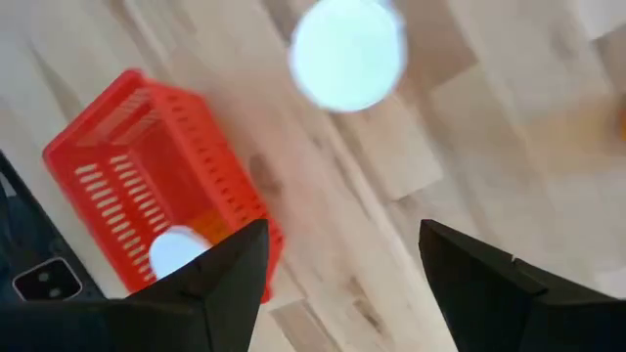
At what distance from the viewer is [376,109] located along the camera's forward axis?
0.630 feet

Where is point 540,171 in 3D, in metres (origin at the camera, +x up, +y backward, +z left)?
(0.003, -0.173, -0.122)

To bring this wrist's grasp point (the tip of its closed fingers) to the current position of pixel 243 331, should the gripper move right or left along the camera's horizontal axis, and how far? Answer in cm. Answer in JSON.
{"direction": "left", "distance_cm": 3.0}

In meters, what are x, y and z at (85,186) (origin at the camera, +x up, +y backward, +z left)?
(-0.007, -0.226, 0.167)

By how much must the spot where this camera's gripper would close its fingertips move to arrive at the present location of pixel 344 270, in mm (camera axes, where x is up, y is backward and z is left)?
(-49, -122, -9)

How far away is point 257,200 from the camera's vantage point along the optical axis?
0.755ft

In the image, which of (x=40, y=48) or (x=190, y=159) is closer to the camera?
(x=190, y=159)

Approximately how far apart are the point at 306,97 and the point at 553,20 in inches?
5.28

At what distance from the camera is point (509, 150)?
17.5 cm

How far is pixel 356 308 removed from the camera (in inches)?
9.36

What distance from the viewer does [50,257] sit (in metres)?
0.32

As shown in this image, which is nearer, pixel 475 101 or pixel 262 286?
pixel 262 286

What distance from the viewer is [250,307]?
8.6cm

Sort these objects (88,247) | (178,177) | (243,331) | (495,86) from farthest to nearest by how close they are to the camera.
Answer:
(88,247)
(178,177)
(495,86)
(243,331)

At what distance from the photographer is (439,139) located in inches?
7.30

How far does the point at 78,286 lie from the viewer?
32.0 cm

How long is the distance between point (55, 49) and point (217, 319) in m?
0.31

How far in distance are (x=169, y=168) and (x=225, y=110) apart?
0.07 meters

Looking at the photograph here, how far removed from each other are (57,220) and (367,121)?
33.4 centimetres

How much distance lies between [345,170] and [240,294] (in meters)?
0.14

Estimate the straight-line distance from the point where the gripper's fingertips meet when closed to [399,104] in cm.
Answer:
10.6

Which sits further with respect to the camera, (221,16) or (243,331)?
(221,16)

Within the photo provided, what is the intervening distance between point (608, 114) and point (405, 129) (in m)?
0.10

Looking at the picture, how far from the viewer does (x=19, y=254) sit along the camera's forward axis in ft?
0.99

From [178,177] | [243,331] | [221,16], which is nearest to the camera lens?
[243,331]

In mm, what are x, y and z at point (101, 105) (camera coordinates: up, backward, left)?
(42, -183, 126)

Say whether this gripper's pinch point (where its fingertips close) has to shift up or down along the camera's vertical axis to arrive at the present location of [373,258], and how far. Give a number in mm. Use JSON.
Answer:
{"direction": "down", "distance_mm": 38}
